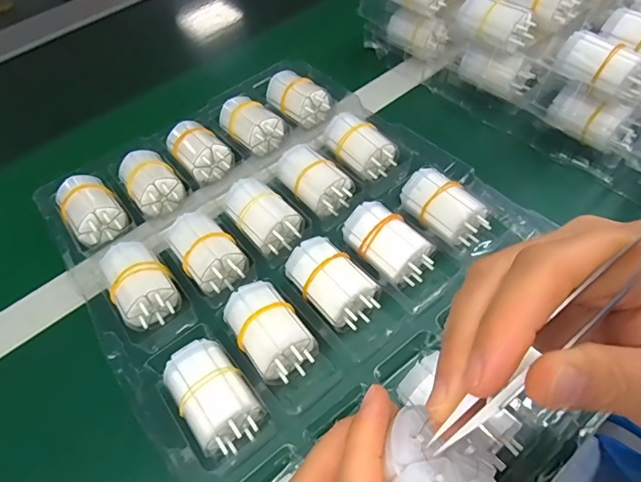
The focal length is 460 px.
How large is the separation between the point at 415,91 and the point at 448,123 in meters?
0.05

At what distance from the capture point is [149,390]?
278mm

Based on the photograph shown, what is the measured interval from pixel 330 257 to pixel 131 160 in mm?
210

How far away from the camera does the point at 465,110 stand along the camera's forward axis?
0.42 m

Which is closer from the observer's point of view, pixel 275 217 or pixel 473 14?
pixel 275 217

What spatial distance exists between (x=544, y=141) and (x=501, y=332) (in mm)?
311

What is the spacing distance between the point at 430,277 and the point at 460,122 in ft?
0.58

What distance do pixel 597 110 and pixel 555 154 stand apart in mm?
43

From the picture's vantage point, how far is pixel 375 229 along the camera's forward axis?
12.32 inches

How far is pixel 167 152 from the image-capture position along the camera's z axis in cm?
41.2

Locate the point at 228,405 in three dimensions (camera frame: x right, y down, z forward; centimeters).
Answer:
(-5.2, 9.2, 25.6)

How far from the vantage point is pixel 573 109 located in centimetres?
37.1

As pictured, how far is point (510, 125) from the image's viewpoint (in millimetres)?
404

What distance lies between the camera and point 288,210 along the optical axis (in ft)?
1.13

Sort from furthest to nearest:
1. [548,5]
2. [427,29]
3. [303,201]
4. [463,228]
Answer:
1. [427,29]
2. [548,5]
3. [303,201]
4. [463,228]

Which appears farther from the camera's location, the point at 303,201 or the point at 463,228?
the point at 303,201

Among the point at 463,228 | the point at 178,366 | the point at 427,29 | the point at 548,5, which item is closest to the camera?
the point at 178,366

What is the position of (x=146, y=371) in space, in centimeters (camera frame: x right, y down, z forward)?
(-10.8, 8.1, 28.5)

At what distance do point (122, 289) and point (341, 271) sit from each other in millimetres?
148

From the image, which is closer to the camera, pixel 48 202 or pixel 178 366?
pixel 178 366

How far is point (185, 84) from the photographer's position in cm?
79.3

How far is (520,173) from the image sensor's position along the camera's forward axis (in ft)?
1.30

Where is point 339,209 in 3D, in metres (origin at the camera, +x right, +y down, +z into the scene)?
(0.015, -0.025, 0.363)
